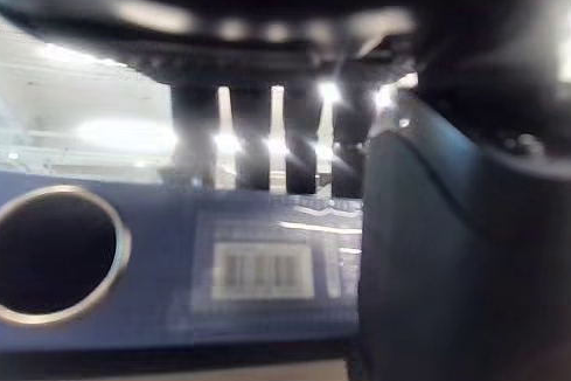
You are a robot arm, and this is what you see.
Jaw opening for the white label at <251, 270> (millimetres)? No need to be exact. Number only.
10
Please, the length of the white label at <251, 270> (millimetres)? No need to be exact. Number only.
20
